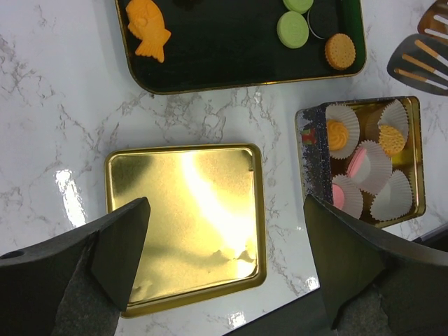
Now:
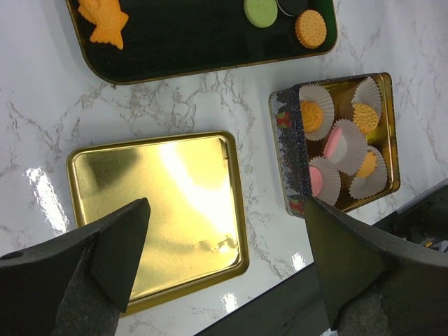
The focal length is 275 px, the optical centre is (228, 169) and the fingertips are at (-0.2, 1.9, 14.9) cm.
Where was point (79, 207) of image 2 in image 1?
[111, 205]
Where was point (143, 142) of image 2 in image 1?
[174, 149]
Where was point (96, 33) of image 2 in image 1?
[142, 47]
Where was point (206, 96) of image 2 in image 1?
[236, 109]
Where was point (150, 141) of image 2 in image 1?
[180, 149]
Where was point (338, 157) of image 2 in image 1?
[361, 177]
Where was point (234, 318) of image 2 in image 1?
[247, 331]
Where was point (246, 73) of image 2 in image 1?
[274, 91]
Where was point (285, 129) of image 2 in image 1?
[310, 145]
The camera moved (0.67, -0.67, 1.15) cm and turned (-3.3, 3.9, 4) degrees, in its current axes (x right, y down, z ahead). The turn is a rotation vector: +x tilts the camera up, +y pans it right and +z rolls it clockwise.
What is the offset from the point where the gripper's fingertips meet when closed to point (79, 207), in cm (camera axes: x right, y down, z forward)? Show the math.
Match in image 1: (111, 205)
Lens distortion: small, but there's too little parallax to triangulate reliably
Estimated depth ≈ 25.7 cm
Right of the camera ≈ -14.1 cm
Down from the camera ≈ 3.6 cm
From the fingertips = (right, down, depth) - fingertips = (-14.1, 3.6, 25.7) - (-0.2, 1.9, 14.9) = (-13.9, 1.7, 10.8) cm
Would the fingertips close on that exact spot? no
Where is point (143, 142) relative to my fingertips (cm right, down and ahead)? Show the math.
Match in image 1: (174, 149)
Lens distortion: small
Corrected for the turn = (174, 149) rotated by (3.3, -3.9, -4) degrees = (152, 137)
Parallax in x = 152 - 143 = 9 px, too small to triangulate
Estimated depth ≈ 27.9 cm
Right of the camera = (x - centre x) · depth / focal length = (143 - 228) · 27.9 / 275 = -8.6 cm
Down from the camera = (y - centre y) · depth / focal length = (142 - 169) · 27.9 / 275 = -2.7 cm
From the fingertips = (right, down, depth) - fingertips = (-8.6, -2.7, 27.9) - (-0.2, 1.9, 14.9) = (-8.4, -4.6, 13.0) cm
Would the fingertips close on that exact spot? no
